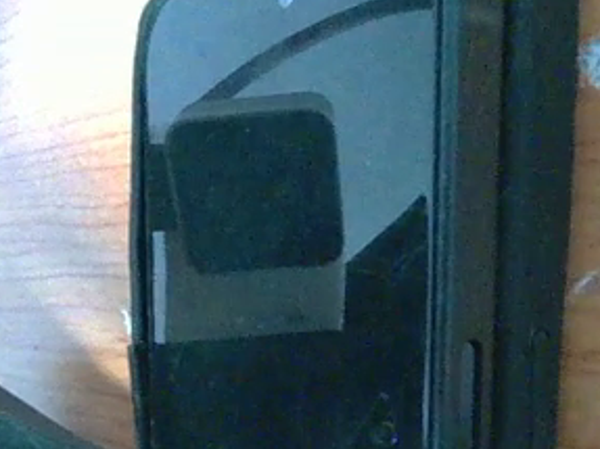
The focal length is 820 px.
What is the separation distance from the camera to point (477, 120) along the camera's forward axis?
0.274 feet

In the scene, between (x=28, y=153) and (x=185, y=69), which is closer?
(x=185, y=69)

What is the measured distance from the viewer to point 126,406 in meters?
0.168

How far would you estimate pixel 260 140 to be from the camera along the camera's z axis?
0.104 m

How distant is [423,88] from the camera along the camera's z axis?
8.4cm

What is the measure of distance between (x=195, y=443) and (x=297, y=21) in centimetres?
6.0

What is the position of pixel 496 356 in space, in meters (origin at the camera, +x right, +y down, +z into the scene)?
(0.021, 0.014, 0.086)

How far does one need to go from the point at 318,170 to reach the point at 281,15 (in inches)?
0.77

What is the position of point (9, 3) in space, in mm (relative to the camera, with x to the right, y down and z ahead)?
(-70, -53, 204)

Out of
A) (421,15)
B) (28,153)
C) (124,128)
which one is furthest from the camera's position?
(28,153)

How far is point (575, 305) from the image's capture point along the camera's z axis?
9.2 cm

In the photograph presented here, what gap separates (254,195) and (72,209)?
0.297 ft

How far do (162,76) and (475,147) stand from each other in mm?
54

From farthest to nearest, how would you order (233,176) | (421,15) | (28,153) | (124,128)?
(28,153) > (124,128) > (233,176) > (421,15)

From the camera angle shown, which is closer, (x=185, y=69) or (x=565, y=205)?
(x=565, y=205)

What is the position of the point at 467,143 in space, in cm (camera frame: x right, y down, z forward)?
(1.7, -0.8, 8.3)

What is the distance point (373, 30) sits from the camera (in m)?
0.090

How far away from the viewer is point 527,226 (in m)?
0.086

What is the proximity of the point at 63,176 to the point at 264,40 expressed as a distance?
97 mm

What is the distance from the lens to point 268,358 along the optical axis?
0.103 metres

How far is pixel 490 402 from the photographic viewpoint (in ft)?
0.280

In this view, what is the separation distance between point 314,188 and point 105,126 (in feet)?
0.284

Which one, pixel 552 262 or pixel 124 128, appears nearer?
pixel 552 262
